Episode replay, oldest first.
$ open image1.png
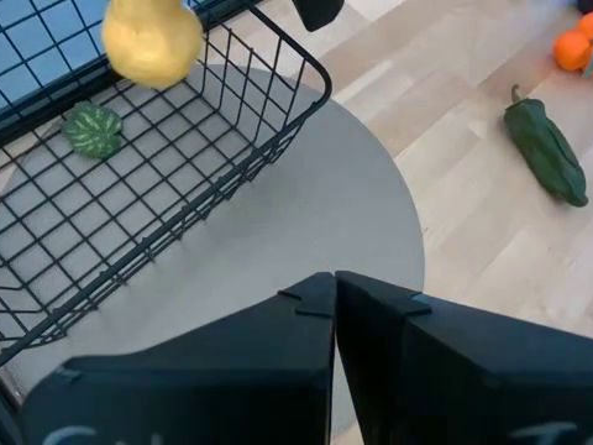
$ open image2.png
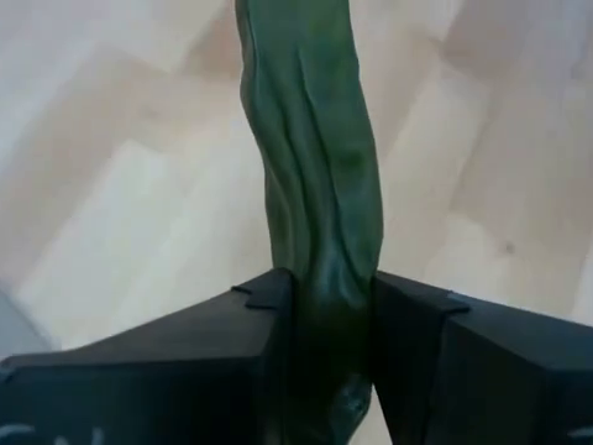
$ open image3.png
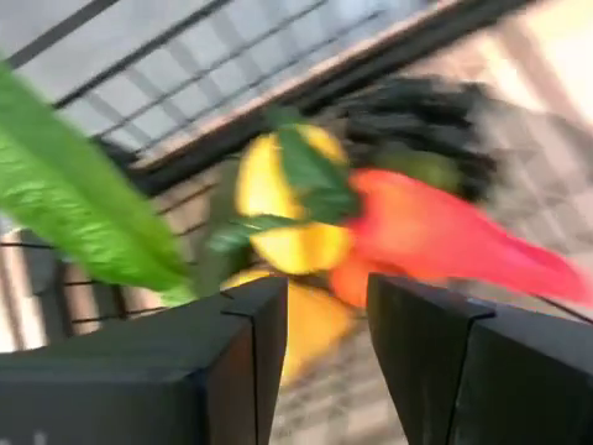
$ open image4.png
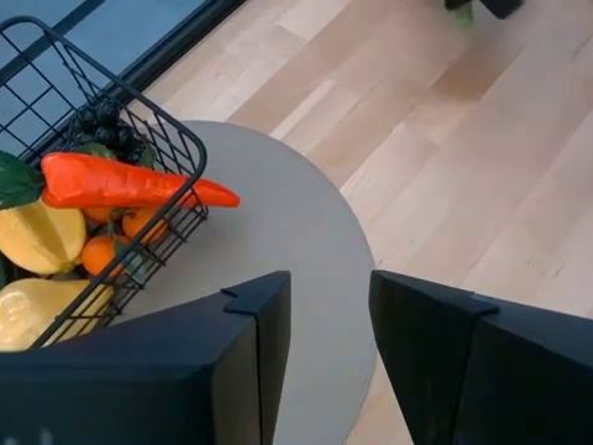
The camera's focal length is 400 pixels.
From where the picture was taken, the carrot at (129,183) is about twenty-nine centimetres away.
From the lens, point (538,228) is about thirty-seven centimetres away.
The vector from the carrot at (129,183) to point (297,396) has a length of twenty-one centimetres.
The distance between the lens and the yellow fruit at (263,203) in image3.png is twenty-five centimetres.
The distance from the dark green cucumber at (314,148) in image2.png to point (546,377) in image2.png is eight centimetres.
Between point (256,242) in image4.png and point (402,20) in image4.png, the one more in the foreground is point (256,242) in image4.png.
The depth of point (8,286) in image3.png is thirty-five centimetres.
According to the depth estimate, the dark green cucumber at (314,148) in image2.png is eleven centimetres from the camera.
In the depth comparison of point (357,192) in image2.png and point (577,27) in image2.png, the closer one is point (357,192) in image2.png.
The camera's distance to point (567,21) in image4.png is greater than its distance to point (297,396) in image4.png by twelve centimetres.
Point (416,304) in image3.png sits eight centimetres from the camera.
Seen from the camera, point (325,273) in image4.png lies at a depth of thirty-six centimetres.
